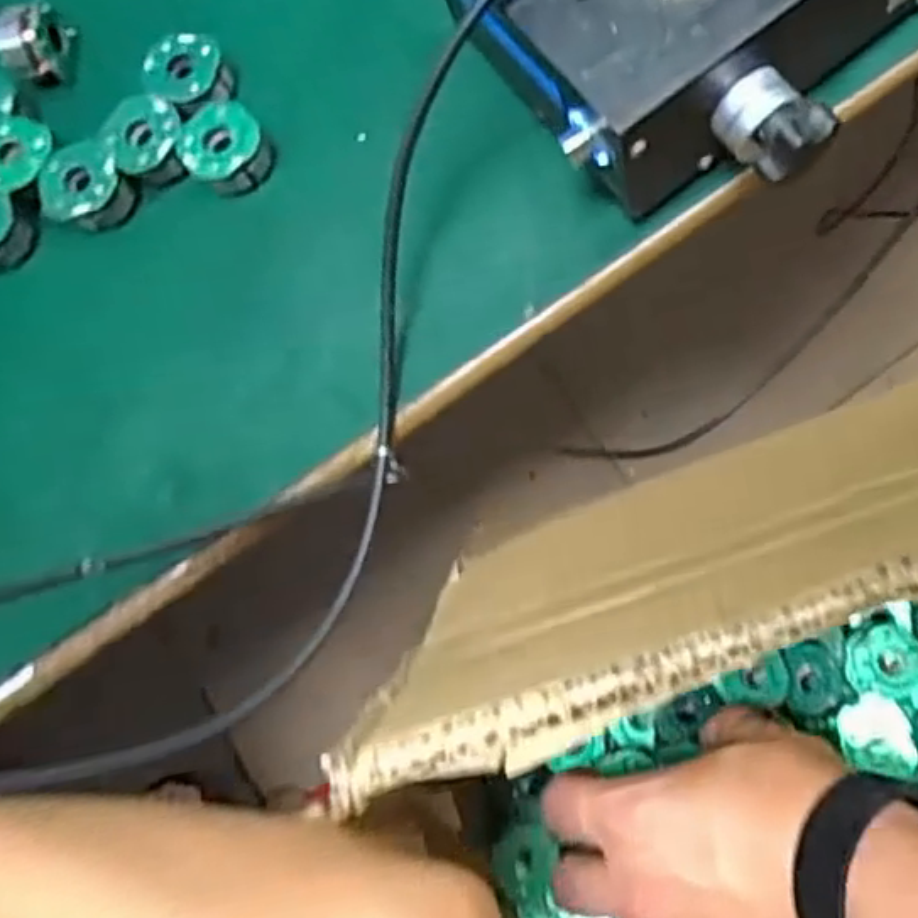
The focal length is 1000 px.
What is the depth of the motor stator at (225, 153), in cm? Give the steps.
Endpoints: (175, 150), (274, 150)
Physical span ≈ 3.9 cm
Apparent span = 274 − 175 = 99 px
Distance = focal length × physical span / apparent span = 1000 × 3.9 / 99 = 39.4 cm
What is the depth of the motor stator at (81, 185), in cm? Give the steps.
Endpoints: (37, 190), (136, 190)
Physical span ≈ 4.0 cm
Apparent span = 136 − 37 = 99 px
Distance = focal length × physical span / apparent span = 1000 × 4.0 / 99 = 40.4 cm
